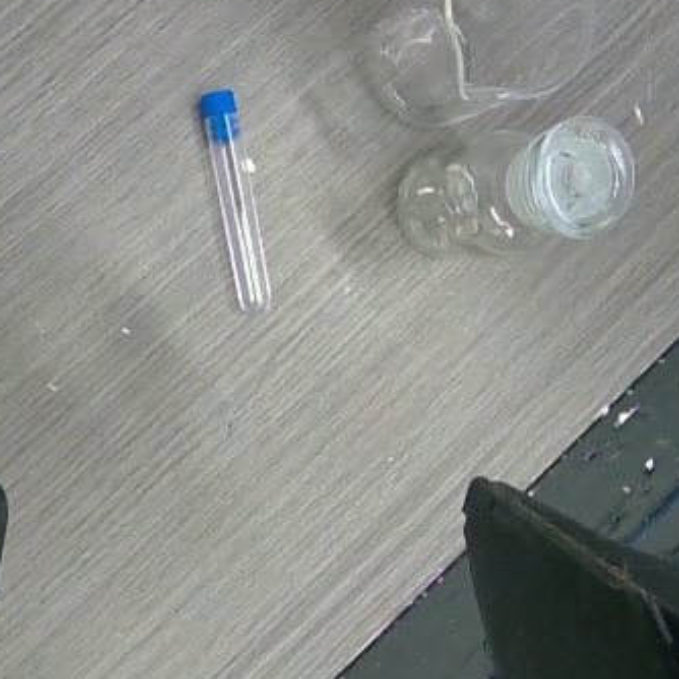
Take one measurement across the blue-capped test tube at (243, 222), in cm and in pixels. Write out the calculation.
Actual size ≈ 8.3 cm
Endpoints: (217, 92), (261, 312)
Apparent size = √((261 - 217)² + (312 - 92)²) = 224 px
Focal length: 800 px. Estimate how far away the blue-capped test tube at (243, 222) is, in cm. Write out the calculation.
Depth = focal length · actual size / apparent size = 800 · 8.3 / 224 = 29.6 cm
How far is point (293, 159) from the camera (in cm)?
31.6
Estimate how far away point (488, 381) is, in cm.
35.2
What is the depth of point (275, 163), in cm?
31.4
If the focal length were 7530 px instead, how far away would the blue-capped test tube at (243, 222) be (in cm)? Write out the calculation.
Depth = focal length · actual size / apparent size = 7530 · 8.3 / 224 = 279.0 cm
